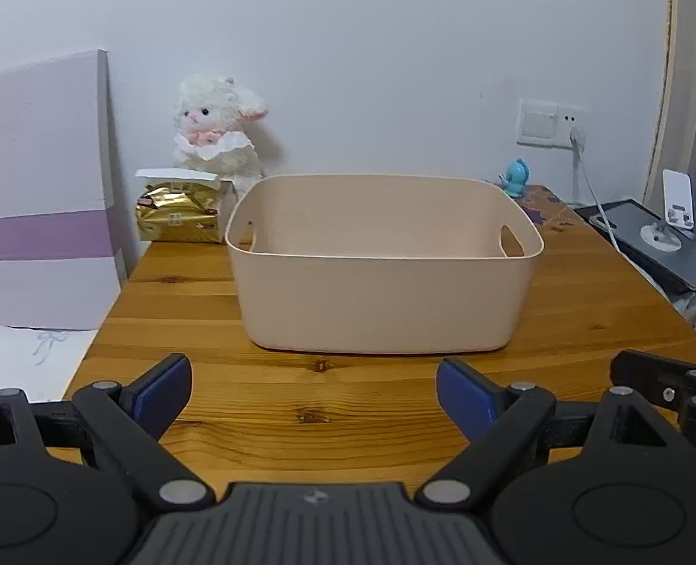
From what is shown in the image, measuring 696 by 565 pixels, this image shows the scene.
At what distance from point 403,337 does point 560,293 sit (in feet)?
0.853

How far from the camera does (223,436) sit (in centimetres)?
34.7

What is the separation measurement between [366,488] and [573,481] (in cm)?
3.3

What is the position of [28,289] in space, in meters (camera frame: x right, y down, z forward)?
(-0.657, 0.026, 0.761)

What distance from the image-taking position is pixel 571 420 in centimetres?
9.1

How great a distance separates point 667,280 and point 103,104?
1071 mm

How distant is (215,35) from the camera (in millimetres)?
673

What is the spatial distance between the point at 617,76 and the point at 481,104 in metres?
0.344

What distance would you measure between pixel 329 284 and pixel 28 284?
0.743m

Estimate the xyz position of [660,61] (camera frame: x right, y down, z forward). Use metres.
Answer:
(0.724, -0.481, 0.747)

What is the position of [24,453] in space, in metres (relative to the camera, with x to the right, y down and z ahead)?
(-0.055, 0.031, 0.059)

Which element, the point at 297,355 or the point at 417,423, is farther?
the point at 297,355

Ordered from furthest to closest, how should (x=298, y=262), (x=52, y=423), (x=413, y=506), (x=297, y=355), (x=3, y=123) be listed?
(x=3, y=123), (x=297, y=355), (x=298, y=262), (x=52, y=423), (x=413, y=506)

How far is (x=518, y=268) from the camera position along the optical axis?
0.371 m

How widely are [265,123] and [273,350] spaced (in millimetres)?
490

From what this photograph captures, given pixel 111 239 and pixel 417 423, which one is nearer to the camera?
pixel 417 423

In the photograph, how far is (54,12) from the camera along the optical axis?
0.592m

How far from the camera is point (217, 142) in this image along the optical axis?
664mm

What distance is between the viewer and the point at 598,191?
906mm

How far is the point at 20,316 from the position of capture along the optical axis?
0.786 meters

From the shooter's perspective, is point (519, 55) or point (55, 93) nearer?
point (55, 93)

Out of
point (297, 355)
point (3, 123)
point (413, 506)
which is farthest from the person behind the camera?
point (3, 123)

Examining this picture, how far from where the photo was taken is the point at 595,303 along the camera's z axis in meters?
0.518
